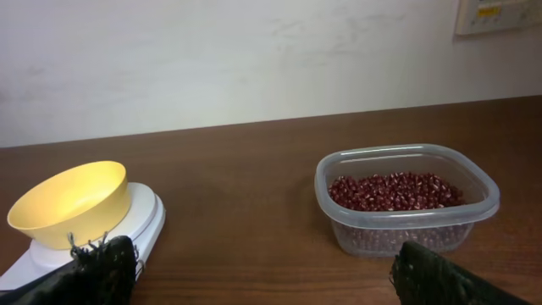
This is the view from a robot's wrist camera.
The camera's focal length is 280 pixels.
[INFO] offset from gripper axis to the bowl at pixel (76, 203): Left: 250 millimeters, then down: 136 millimeters.
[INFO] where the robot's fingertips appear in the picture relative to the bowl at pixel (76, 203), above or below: Below.
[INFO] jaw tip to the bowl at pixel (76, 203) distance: 359 millimeters.
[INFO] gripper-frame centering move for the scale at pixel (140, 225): Left: 151 millimeters, then down: 139 millimeters.
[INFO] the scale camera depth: 318 millimeters.
